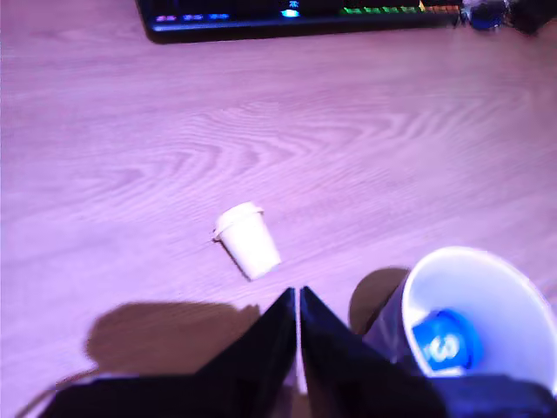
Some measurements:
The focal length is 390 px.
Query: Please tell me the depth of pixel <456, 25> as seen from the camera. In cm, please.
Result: Roughly 47.8cm.
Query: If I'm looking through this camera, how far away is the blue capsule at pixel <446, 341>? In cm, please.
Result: Roughly 22.6cm.
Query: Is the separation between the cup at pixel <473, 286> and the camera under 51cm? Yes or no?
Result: Yes.
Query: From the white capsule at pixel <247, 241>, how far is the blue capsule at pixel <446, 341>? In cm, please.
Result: Roughly 13.0cm.
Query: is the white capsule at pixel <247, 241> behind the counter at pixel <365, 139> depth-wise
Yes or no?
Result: No.
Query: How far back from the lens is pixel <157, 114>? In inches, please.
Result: Roughly 12.5in.
